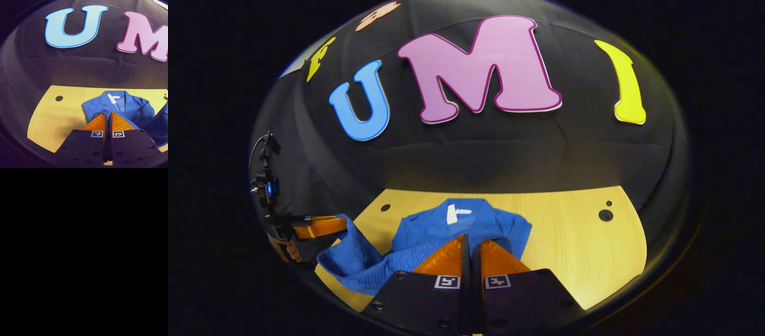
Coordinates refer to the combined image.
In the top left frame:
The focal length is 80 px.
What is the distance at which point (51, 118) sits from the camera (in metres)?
0.395

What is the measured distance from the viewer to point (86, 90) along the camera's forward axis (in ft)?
1.814

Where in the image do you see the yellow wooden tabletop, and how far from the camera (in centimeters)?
[54,117], 39.8 centimeters

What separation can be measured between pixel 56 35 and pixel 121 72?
1.452 feet

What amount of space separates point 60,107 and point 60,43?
1.358 ft

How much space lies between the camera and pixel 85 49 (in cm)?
35.5

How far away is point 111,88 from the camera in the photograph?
0.525 m

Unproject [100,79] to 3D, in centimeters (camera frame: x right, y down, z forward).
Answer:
(10.4, -3.2, 47.8)

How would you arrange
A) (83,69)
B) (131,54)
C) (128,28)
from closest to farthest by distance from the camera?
(128,28) → (131,54) → (83,69)

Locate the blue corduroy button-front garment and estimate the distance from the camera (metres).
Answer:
(122, 106), 0.401 metres

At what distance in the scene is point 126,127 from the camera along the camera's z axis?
0.243 feet

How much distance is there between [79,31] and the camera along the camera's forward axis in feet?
0.917

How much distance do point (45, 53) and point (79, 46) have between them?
0.212 m

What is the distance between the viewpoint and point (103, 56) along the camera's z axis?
14.42 inches

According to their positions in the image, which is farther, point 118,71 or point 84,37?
point 118,71

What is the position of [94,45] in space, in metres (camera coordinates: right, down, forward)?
(0.038, -0.210, 0.333)

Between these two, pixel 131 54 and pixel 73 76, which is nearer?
pixel 131 54

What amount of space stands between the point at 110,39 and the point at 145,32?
0.598ft

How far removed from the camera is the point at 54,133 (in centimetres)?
31.6
